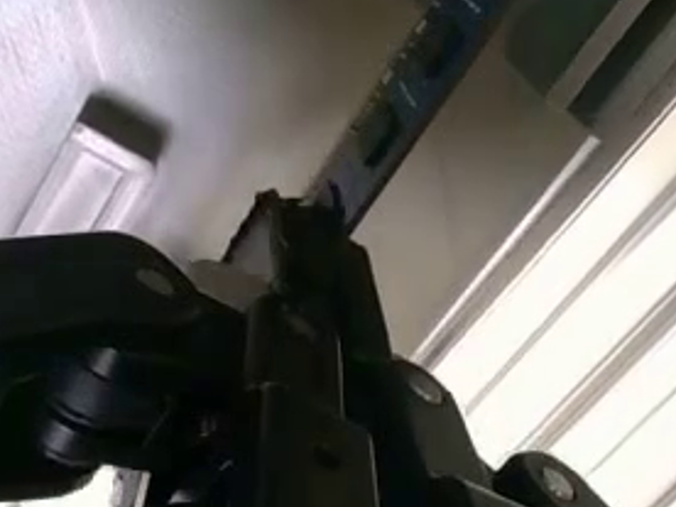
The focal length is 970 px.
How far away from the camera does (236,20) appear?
182 mm

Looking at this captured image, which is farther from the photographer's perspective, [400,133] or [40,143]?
[40,143]

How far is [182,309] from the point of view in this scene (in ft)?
0.36

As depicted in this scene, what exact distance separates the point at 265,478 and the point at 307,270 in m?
0.06

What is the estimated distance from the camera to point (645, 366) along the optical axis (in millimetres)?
236

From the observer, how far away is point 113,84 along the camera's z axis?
0.605ft

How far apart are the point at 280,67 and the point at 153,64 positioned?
24mm

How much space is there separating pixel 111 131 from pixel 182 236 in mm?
27

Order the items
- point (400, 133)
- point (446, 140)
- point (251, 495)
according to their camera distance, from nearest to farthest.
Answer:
point (251, 495) → point (400, 133) → point (446, 140)

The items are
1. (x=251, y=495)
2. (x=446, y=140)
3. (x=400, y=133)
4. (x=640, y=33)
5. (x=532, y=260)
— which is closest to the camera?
(x=251, y=495)

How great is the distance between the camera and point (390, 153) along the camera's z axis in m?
0.15

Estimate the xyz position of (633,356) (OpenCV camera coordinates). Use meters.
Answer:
(0.070, 0.025, 0.234)

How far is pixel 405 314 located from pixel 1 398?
13.0cm

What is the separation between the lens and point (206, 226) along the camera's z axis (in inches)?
7.85

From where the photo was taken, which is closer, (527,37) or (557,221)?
(527,37)

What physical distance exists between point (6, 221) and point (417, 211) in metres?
0.08

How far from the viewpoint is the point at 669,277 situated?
0.23m

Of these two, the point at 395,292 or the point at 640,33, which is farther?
the point at 395,292

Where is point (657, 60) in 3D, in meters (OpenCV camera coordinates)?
(0.054, -0.033, 0.172)

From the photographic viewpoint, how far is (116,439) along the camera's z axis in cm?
10.5

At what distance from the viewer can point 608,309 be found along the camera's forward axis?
22.8 cm

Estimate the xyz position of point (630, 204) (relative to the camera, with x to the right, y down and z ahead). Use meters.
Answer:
(0.063, -0.010, 0.216)

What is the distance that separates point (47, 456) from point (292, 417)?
0.093ft
